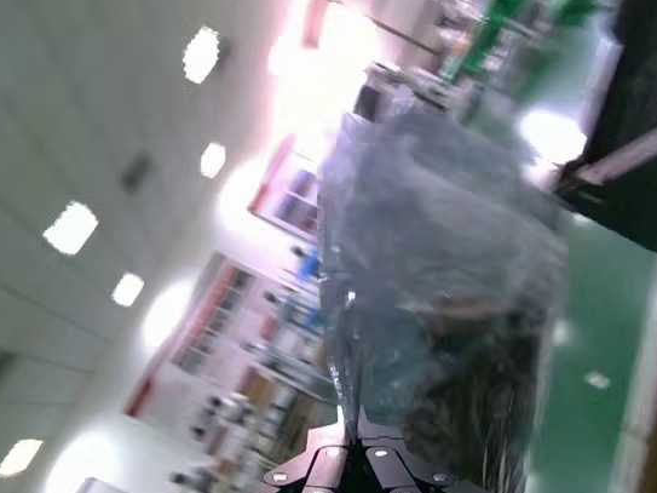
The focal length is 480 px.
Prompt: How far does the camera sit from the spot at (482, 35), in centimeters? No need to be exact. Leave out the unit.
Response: 533

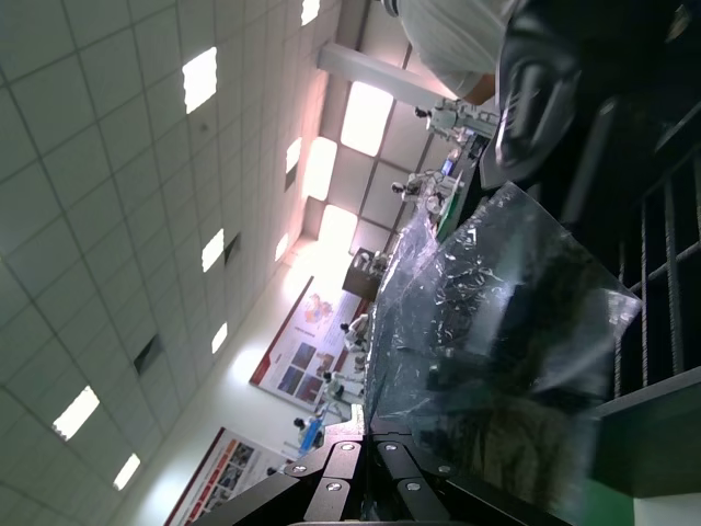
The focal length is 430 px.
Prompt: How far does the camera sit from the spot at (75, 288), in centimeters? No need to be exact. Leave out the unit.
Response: 325

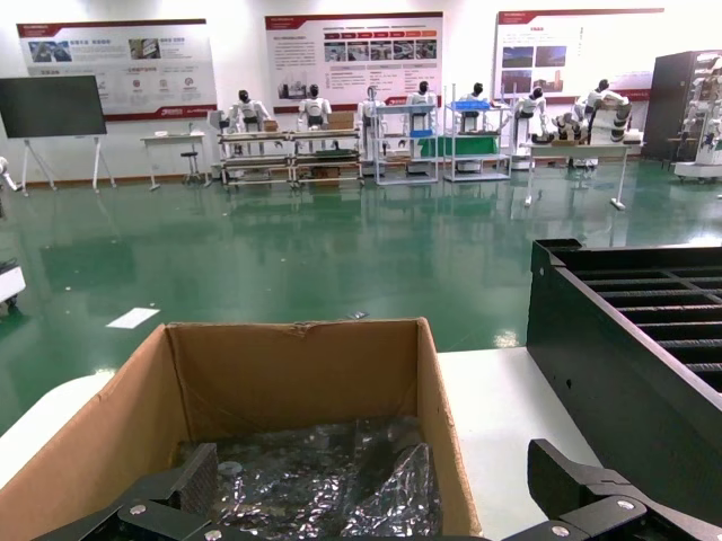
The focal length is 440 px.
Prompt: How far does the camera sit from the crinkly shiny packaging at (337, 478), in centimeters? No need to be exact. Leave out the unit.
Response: 36

